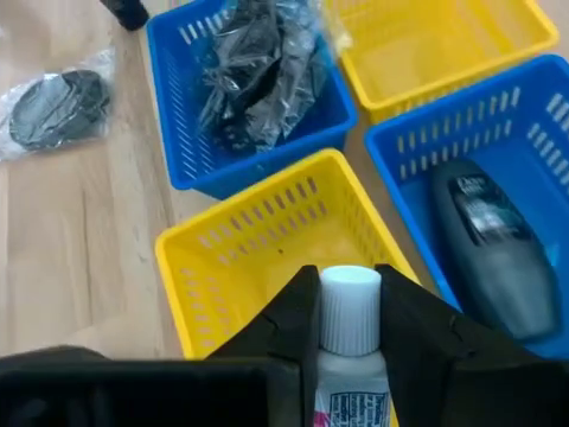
Q1. Camera distance of the small white tube near (x=347, y=343)? [cm] Format: JSON
A1. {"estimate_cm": 8.7}

Q2. depth from camera for the spot at pixel (x=336, y=211)
[cm] Format: JSON
A2. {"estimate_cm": 24.5}

Q3. How far is the spot at pixel (x=21, y=393) from where the picture was taken? [cm] Format: JSON
A3. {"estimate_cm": 3.6}

Q4. What distance separates the spot at pixel (x=449, y=57) from the camera? [cm] Format: JSON
A4. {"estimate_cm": 27.3}

Q5. What's the depth of the spot at pixel (x=36, y=122) in this frame? [cm] Format: JSON
A5. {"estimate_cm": 34.9}

